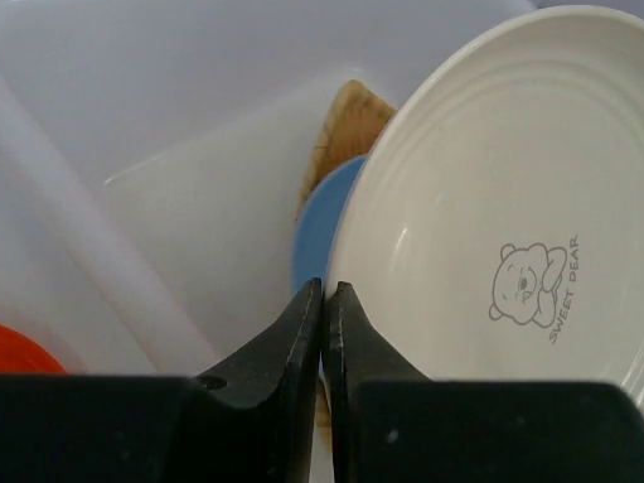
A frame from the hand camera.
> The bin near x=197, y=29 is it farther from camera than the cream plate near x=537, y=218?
Yes
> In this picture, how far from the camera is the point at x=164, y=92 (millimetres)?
The camera is 308 mm from the point at x=164, y=92.
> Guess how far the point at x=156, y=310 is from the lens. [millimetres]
The depth is 175 mm.
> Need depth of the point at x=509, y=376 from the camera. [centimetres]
About 17.5 cm.
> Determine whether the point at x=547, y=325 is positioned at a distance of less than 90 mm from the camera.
No
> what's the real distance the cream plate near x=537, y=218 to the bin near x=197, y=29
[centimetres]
It's about 22.3 cm.
